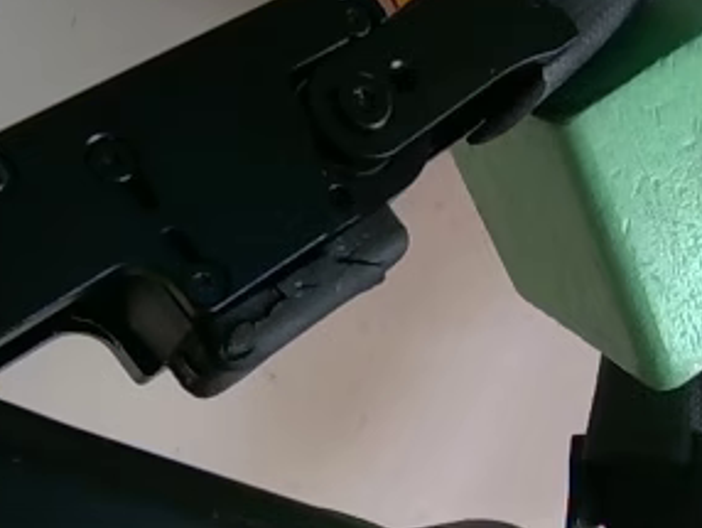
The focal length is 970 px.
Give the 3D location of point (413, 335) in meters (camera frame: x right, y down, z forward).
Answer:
(0.021, 0.024, 0.316)

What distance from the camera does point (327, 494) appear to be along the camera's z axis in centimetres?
34.3

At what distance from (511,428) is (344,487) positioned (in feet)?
0.207

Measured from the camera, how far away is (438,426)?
33.4 cm

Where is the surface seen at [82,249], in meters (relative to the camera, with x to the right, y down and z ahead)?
(-0.021, -0.001, 0.081)

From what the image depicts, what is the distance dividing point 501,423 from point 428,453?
0.028 m

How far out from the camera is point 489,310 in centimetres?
31.4

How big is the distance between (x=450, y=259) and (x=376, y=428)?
0.068 m

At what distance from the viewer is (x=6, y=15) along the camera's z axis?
259 mm

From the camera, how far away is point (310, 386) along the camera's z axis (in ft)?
1.051

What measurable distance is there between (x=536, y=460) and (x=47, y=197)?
0.291 meters

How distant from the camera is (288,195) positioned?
89 mm

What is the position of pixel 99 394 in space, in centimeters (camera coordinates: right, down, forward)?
(-7.8, 4.1, 31.3)

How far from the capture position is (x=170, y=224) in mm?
84

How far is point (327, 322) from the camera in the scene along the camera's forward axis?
311 millimetres

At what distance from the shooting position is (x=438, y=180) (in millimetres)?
291

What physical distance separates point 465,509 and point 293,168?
28.7 cm
